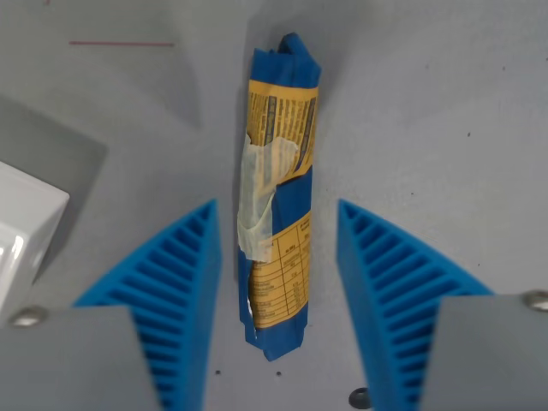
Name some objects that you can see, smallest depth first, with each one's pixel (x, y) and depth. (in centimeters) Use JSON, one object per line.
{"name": "blue folded wrapper", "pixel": [292, 65], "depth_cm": 20.4}
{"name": "white box", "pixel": [32, 209], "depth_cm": 23.5}

